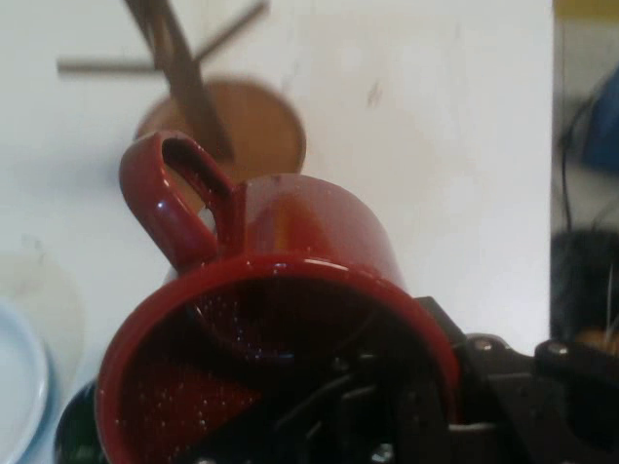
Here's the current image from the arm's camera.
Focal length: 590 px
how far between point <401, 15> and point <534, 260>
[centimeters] 26.6
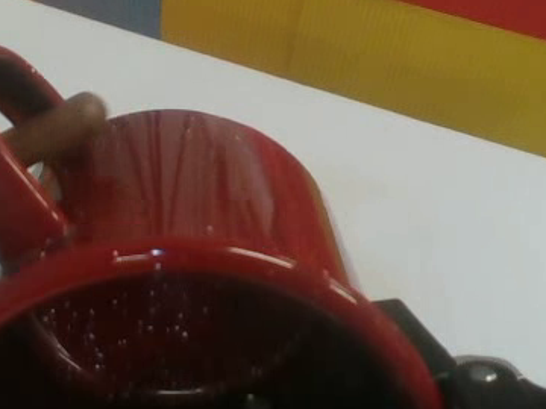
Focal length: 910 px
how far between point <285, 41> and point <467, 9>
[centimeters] 18.9
